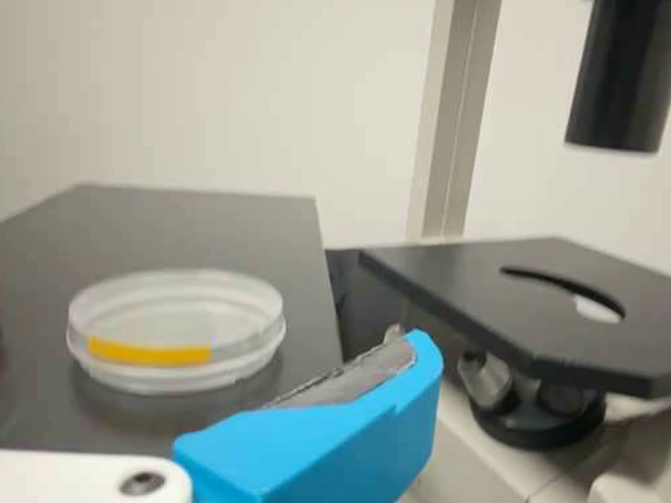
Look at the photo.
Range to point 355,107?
39.9 in

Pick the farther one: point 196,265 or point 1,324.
Point 196,265

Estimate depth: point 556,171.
41.0 in

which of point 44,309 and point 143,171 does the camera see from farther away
Point 143,171

